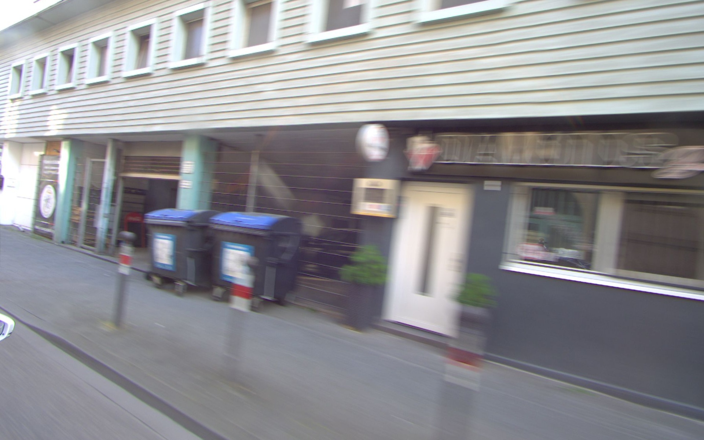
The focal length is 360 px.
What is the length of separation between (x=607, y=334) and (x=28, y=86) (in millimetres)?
16603

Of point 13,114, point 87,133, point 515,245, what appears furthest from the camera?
point 13,114

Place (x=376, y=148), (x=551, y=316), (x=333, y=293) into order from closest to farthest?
(x=551, y=316) < (x=376, y=148) < (x=333, y=293)

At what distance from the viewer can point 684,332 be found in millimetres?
3690

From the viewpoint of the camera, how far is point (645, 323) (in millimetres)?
3840

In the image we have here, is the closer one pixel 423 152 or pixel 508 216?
pixel 508 216

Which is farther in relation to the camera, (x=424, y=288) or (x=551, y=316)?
(x=424, y=288)

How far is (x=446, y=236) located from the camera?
17.1 ft

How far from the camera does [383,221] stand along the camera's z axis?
17.2ft

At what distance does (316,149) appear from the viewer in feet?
23.4

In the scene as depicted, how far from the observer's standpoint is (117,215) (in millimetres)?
10104

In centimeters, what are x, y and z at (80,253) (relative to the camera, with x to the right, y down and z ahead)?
(-759, 63, 1006)

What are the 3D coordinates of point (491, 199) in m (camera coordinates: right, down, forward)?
(1.78, -0.37, 4.65)

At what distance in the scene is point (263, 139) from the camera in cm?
677

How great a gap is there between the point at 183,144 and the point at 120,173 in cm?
566

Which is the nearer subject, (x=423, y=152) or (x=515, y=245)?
(x=515, y=245)

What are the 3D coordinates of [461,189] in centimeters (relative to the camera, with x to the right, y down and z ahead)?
(151, -54, 505)

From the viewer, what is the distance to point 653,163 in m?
3.83

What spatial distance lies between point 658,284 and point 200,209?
7.76 m

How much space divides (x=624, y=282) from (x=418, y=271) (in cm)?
246

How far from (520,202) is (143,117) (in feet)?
26.6

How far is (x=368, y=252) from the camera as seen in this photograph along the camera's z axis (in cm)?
530

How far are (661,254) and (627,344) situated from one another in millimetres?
998
